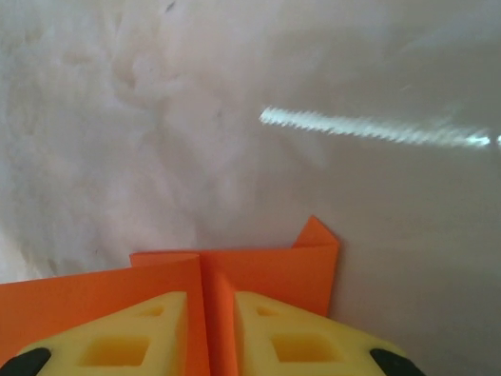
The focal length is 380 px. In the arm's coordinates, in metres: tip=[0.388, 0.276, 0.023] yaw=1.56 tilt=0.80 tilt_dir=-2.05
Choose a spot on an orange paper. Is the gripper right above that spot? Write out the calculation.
Orange paper: pixel (20, 313)
Spot straight below the gripper: (225, 301)
Error right in the picture ≈ -0.037 m
Error up in the picture ≈ -0.001 m
Picture right, in the arm's axes = (cos(yaw), sin(yaw)) = (cos(1.56), sin(1.56)) = (0.011, 1.000)
Picture up, in the arm's axes = (-sin(yaw), cos(yaw)) = (-1.000, 0.011)
Move = error right × picture right + error up × picture up = -0.037 × (0.011, 1.000) + (-0.001) × (-1.000, 0.011) = (0.001, -0.037) m
Goal = tip + move = (0.388, 0.276) + (0.001, -0.037) = (0.389, 0.239) m
Length of the move = √(0.001² + (-0.037)²) = 0.037 m
Lined up (within 0.02 m)? 0.037 ≥ 0.02, so no
